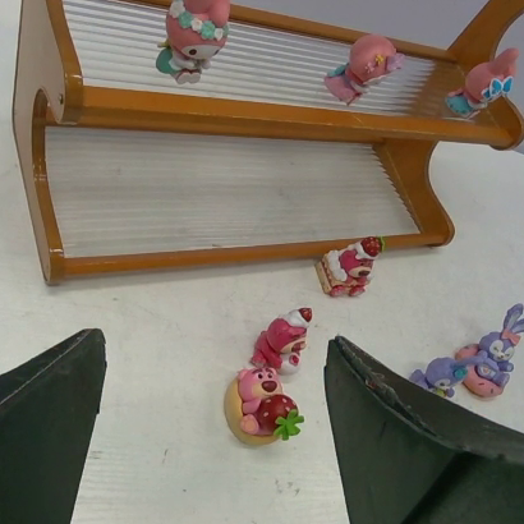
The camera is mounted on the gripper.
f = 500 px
> As the image shows it, is the strawberry at (276,414) left or right of the pink bunny toy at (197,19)?
right
> Which way does the strawberry at (276,414) have to go in the picture to reach the pink bunny toy? Up or down?
up
> Moving forward 200 millimetres, would the gripper's fingertips stop short of the strawberry at (276,414)? Answer yes or no.
No
